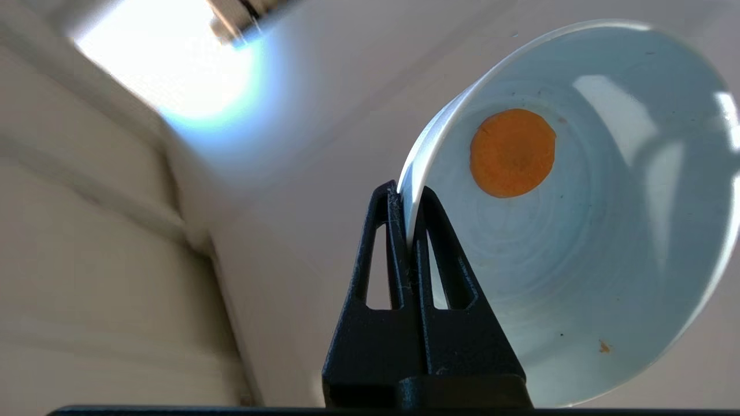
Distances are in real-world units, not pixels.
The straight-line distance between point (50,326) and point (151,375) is 8.1 centimetres.
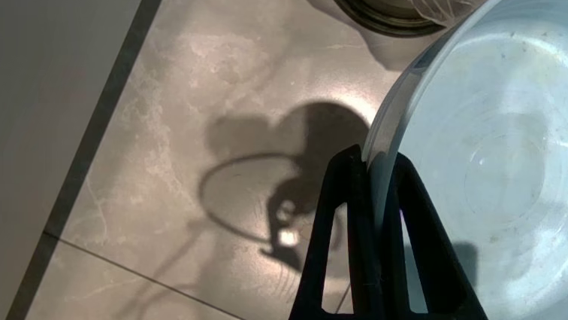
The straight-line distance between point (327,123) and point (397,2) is 17.2 centimetres.
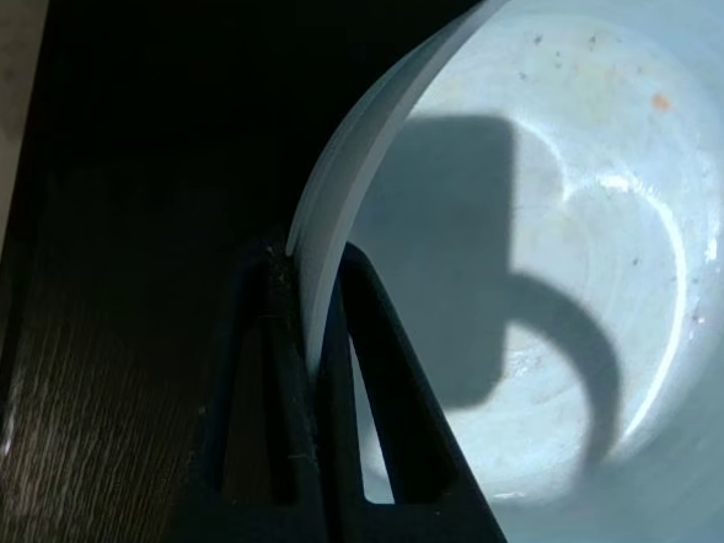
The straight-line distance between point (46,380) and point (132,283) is 2.7 centimetres.
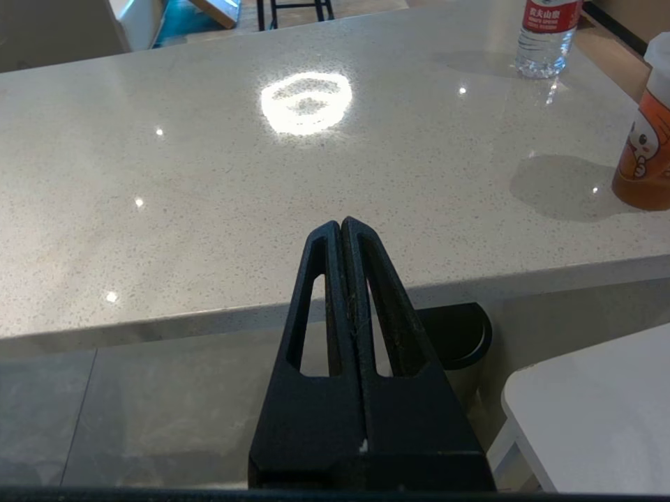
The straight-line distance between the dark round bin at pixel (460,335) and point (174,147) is 69.3 centimetres.
